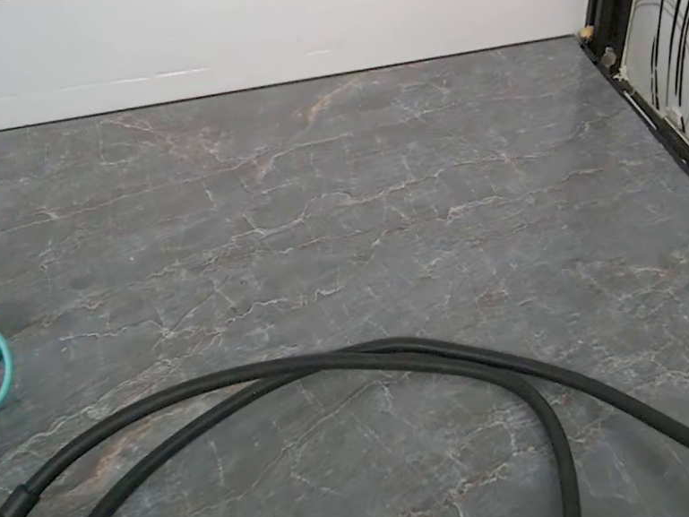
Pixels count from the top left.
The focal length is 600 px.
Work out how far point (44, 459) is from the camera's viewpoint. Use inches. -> Roughly 11.8 inches.
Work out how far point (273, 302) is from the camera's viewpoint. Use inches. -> Roughly 13.5 inches.
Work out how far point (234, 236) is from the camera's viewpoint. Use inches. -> Roughly 15.2 inches.
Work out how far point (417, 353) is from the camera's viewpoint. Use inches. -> Roughly 11.9 inches.
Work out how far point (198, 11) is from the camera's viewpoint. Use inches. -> Roughly 19.9 inches.
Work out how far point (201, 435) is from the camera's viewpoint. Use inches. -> Roughly 11.6 inches.
